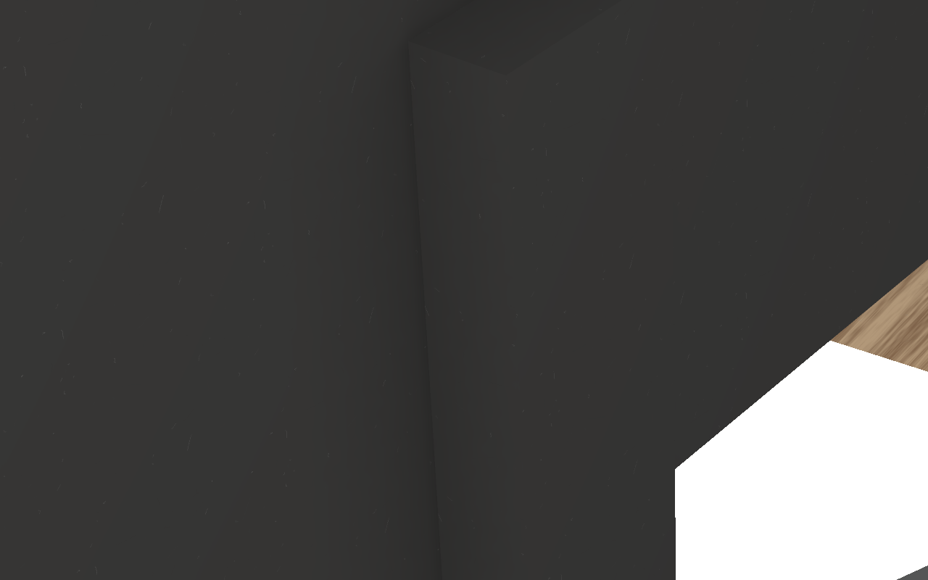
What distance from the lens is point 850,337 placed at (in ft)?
7.968

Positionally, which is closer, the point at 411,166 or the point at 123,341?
the point at 123,341

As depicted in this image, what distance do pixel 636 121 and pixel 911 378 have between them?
1.216ft

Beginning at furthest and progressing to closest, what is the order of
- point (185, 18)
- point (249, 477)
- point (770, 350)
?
1. point (770, 350)
2. point (249, 477)
3. point (185, 18)

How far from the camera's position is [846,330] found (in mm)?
2437

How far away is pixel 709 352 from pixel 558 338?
0.383 feet

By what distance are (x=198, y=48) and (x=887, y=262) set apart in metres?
0.302

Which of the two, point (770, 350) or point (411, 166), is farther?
point (770, 350)

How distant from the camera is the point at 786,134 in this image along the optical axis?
2.443 feet

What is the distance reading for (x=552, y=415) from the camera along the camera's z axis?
0.648 meters

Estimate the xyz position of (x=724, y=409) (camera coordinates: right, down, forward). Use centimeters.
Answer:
(6.6, 3.0, 76.5)

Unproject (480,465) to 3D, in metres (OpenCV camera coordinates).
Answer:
(0.004, 0.038, 0.655)

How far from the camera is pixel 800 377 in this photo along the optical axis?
3.244 ft

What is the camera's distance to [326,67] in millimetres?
591

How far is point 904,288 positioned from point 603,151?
188.4 centimetres

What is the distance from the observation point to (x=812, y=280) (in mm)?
780

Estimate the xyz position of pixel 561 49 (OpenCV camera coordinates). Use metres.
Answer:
(0.020, -0.048, 0.606)

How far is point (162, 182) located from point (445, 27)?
0.257 feet

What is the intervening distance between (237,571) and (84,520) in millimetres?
53

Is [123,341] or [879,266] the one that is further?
[879,266]

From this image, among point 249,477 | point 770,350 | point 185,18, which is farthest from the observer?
point 770,350

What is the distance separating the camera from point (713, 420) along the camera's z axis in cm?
76.2

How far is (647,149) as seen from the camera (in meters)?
0.644
